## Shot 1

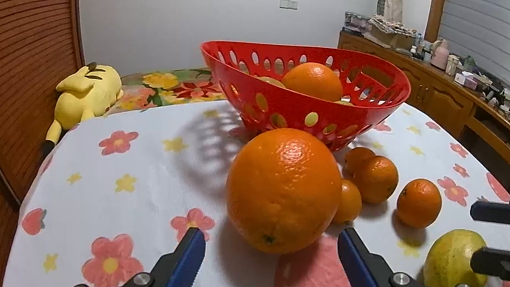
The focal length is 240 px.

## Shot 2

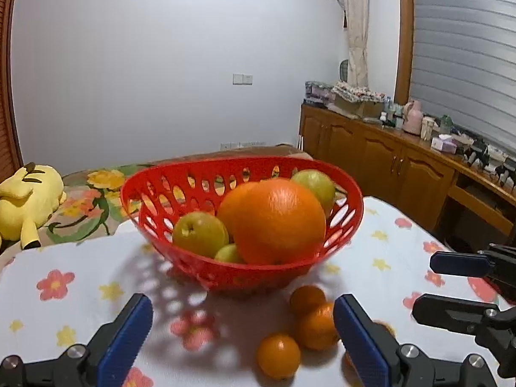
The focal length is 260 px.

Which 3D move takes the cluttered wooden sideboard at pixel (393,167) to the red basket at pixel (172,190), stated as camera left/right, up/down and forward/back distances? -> Left: 1.014 metres, down: 0.321 metres and back: 1.083 metres.
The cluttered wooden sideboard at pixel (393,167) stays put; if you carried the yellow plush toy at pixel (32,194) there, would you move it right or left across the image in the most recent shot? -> Right.
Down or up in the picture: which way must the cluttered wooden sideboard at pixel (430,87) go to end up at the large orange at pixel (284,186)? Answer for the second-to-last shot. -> Down.
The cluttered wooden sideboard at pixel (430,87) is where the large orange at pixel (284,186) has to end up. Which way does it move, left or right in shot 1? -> Right.
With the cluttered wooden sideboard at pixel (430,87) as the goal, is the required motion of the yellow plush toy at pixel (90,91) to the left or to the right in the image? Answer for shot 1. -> Right.
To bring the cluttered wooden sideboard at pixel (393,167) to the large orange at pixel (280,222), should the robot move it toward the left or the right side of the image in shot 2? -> Left.
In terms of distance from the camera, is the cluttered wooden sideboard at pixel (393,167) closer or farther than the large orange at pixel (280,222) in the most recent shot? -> Farther.
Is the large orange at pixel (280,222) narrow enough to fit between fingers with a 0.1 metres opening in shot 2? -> Yep.
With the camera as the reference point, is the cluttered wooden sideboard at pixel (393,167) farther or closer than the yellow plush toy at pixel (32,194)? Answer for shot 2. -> Farther.
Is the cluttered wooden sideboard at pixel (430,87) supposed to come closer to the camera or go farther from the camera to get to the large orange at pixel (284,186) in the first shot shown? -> Closer.
